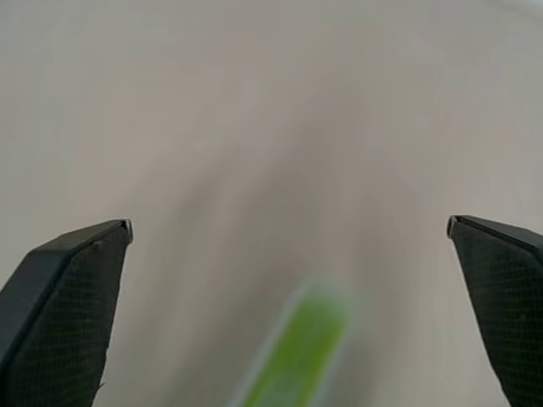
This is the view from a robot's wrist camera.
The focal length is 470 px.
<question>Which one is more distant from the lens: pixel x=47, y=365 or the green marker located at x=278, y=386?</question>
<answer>That's the green marker located at x=278, y=386.</answer>
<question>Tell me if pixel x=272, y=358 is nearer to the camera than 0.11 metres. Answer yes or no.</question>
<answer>no</answer>
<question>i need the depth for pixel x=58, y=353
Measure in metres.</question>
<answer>0.067 metres from the camera.</answer>
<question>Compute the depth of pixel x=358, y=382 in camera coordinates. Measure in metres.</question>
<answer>Approximately 0.151 metres.</answer>
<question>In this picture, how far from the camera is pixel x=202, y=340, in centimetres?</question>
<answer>About 15.7 centimetres from the camera.</answer>
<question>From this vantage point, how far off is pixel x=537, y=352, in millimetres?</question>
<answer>Its depth is about 72 millimetres.</answer>
